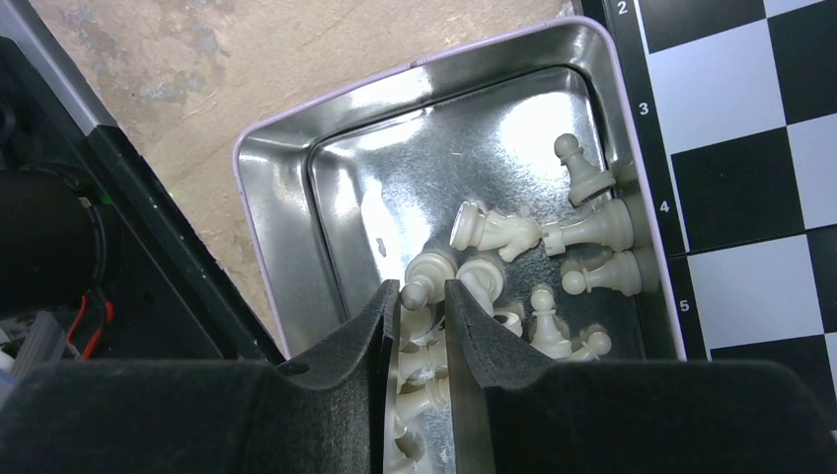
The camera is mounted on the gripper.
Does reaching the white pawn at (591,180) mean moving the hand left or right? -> Right, I think.
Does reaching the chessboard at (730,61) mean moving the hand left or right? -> Right, I think.
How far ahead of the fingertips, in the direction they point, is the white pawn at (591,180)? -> Approximately 2.2 cm.
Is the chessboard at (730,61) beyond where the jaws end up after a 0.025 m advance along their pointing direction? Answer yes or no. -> yes
